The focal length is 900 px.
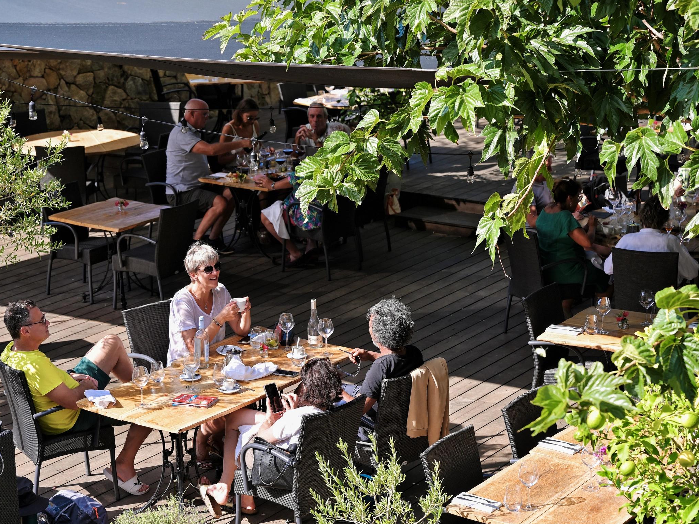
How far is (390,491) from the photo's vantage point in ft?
9.75

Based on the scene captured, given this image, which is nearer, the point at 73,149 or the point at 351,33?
the point at 351,33

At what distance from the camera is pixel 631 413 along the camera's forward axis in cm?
211

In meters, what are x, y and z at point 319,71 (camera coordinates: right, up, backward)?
(-0.14, 0.92, -4.34)

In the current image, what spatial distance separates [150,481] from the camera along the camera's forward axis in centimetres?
529

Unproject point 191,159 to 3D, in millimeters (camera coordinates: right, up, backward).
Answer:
(-1646, 1075, -9378)

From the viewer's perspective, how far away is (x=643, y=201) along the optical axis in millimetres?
7859

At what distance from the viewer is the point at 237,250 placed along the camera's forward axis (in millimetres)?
9862

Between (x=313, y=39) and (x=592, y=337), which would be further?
(x=592, y=337)

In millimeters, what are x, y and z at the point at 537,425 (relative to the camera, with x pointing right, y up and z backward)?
(366, -318, -1749)

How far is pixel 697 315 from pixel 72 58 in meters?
5.06

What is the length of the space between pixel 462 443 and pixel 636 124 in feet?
5.41

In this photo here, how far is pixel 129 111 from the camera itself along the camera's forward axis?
14418mm

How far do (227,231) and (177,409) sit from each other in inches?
233

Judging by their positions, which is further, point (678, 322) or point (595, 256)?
point (595, 256)

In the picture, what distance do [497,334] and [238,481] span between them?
3.25m

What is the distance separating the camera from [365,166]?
115 inches

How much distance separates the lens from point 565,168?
11.9 metres

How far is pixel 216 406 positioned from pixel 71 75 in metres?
10.3

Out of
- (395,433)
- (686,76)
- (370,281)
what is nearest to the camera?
(686,76)

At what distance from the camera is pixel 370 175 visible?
2876 millimetres

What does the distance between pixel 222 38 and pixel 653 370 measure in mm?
3125

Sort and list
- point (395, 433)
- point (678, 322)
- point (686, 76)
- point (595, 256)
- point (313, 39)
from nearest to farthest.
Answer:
1. point (678, 322)
2. point (686, 76)
3. point (313, 39)
4. point (395, 433)
5. point (595, 256)
